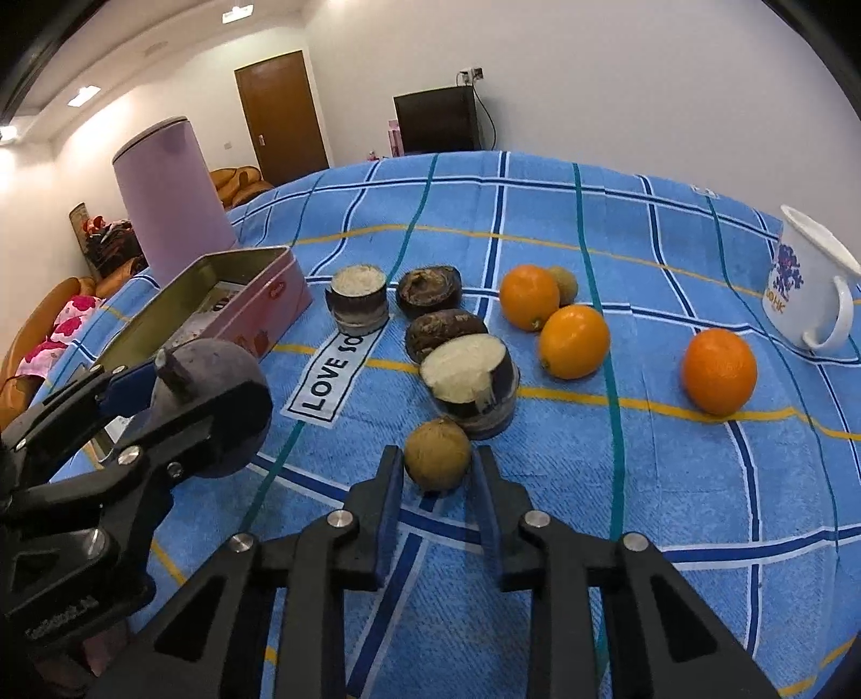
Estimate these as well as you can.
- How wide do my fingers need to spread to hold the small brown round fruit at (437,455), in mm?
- Around 26 millimetres.
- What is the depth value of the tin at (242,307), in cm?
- Around 18.2 centimetres.
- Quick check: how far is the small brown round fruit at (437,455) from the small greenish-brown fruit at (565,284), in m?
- Around 0.144 metres.
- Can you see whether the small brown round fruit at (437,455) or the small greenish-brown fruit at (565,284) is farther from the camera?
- The small greenish-brown fruit.
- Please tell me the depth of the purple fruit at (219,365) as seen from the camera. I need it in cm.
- Around 9.2 centimetres.
